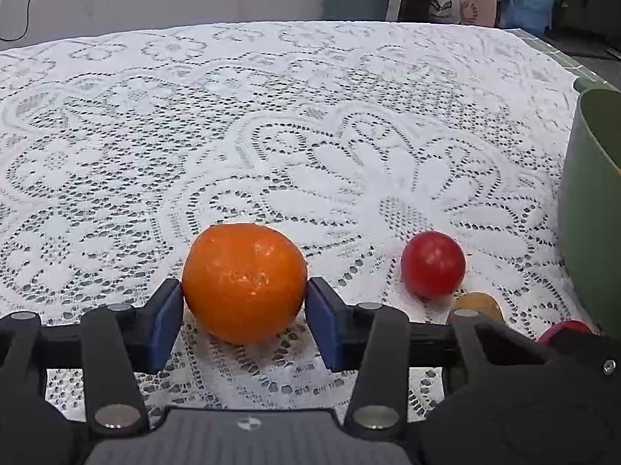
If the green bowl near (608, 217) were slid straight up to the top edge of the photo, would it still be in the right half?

Yes

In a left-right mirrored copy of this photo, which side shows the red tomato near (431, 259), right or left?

Left

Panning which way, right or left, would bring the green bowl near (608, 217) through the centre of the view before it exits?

Right

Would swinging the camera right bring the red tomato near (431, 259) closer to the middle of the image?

Yes

